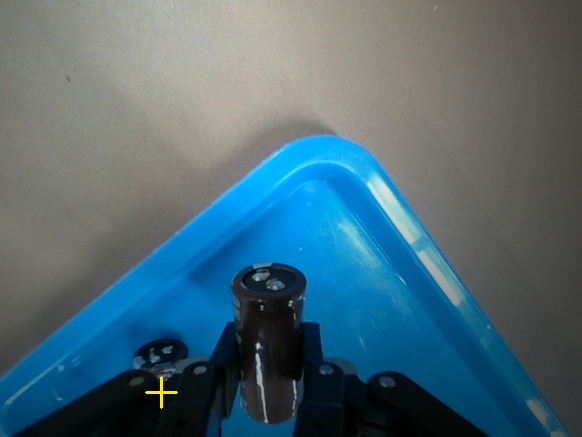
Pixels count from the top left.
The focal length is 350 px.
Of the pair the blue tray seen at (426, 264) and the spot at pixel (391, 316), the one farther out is the spot at pixel (391, 316).
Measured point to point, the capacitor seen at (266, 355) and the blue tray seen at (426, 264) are 9.7 centimetres apart.
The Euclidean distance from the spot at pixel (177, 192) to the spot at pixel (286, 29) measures 10.4 centimetres.
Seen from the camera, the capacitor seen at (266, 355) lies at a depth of 13.7 centimetres.
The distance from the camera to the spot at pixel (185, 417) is 8.8 centimetres.
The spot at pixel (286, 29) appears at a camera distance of 18.1 centimetres.
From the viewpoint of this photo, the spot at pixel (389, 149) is 20.1 centimetres away.
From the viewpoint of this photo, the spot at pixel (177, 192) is 19.6 centimetres away.
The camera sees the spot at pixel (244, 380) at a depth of 14.5 centimetres.
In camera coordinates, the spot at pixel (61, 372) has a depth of 19.3 centimetres.
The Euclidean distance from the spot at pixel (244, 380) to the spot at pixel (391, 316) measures 11.3 centimetres.
